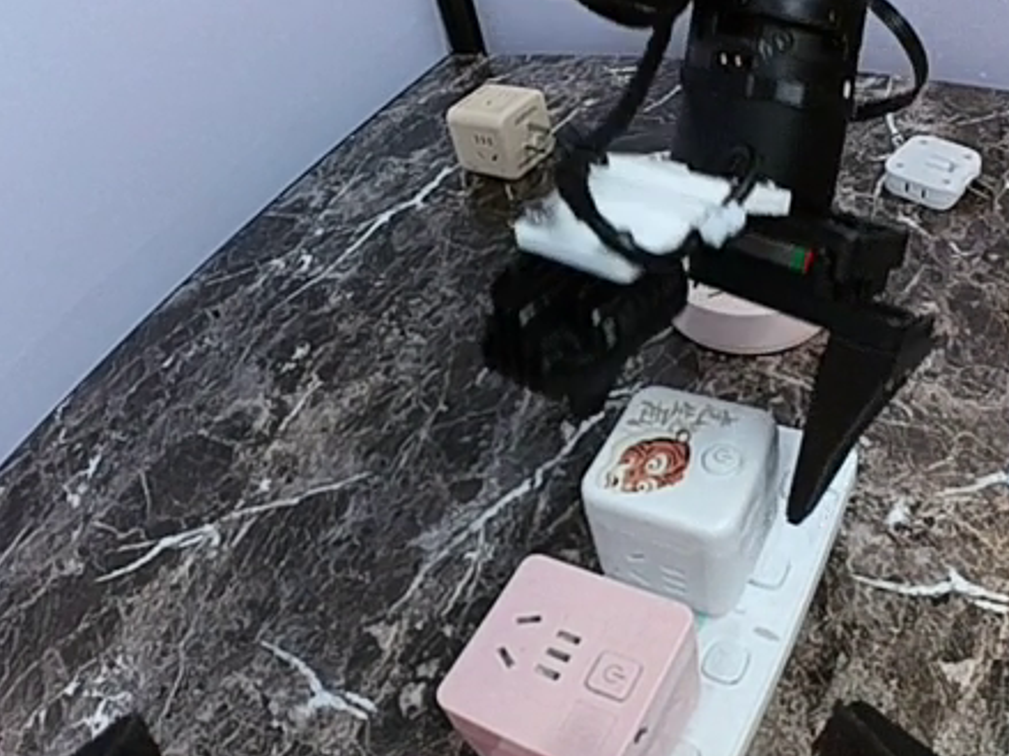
If you set aside whichever of the pink cube at pixel (571, 690) and the beige cube at pixel (499, 125) is farther from the camera, is the pink cube at pixel (571, 690) what remains?
yes

Flicking between left and right images of a stereo camera here, which would appear to jump less: the pink cube at pixel (571, 690) or the beige cube at pixel (499, 125)?
the beige cube

